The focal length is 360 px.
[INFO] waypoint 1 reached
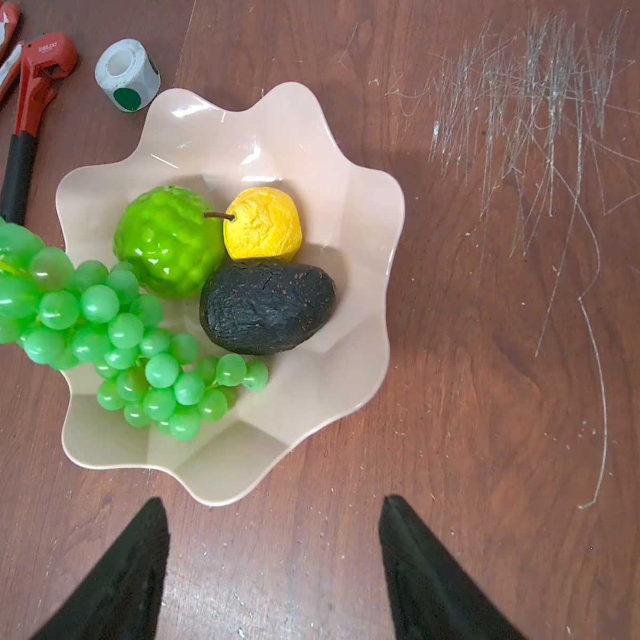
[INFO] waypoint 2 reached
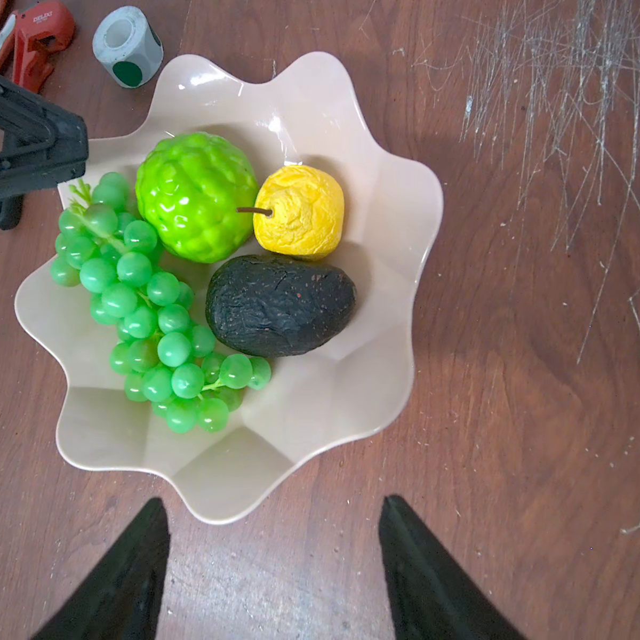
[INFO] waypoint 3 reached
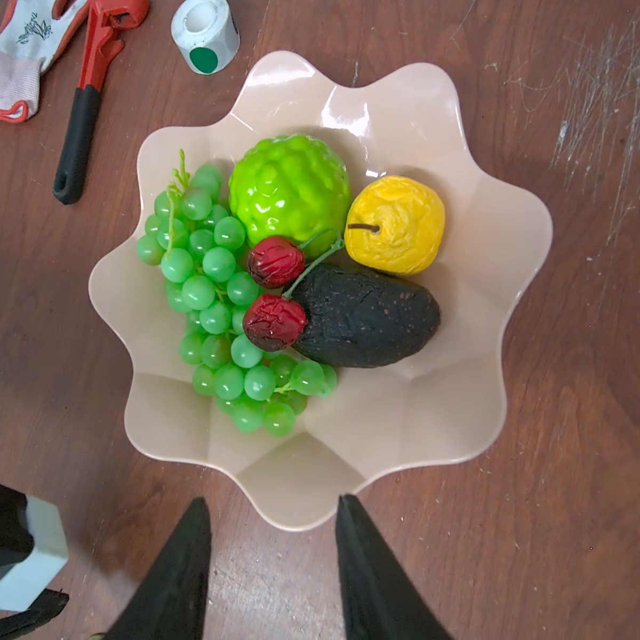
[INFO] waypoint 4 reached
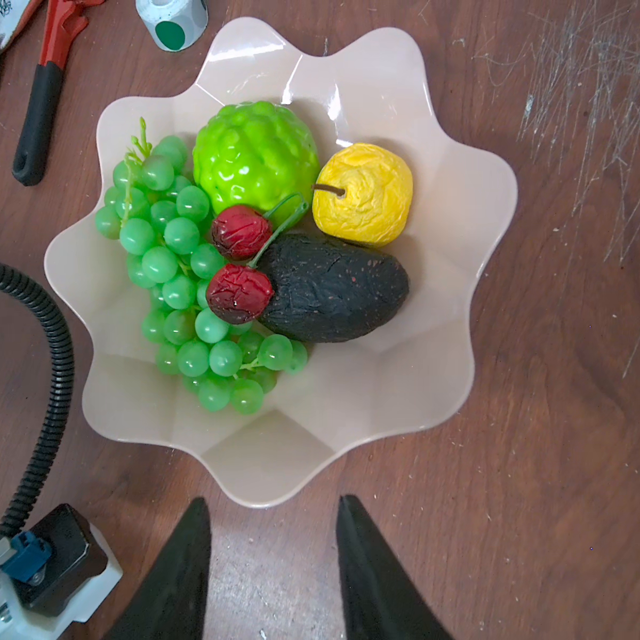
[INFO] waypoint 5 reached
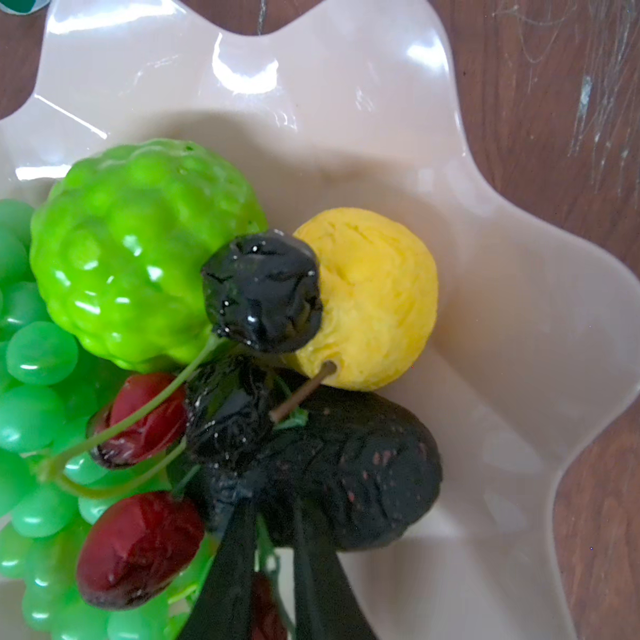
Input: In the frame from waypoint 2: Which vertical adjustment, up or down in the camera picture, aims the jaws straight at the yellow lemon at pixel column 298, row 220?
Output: up
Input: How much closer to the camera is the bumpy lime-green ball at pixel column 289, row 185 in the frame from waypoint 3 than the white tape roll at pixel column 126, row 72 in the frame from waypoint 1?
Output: 0.140 m
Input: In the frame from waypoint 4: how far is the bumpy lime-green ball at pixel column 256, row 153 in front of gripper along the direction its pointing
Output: 0.137 m
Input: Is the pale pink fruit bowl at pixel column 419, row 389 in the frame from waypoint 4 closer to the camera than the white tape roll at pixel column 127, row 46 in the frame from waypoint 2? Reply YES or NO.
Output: YES
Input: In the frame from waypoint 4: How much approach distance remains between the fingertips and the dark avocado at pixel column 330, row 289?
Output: 0.104 m
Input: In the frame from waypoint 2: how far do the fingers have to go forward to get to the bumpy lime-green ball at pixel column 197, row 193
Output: 0.139 m
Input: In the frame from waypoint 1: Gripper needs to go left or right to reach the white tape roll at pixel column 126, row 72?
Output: left
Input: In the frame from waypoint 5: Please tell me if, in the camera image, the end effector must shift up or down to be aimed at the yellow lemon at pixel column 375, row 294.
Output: up
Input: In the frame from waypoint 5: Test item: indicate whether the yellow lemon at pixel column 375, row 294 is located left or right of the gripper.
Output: right
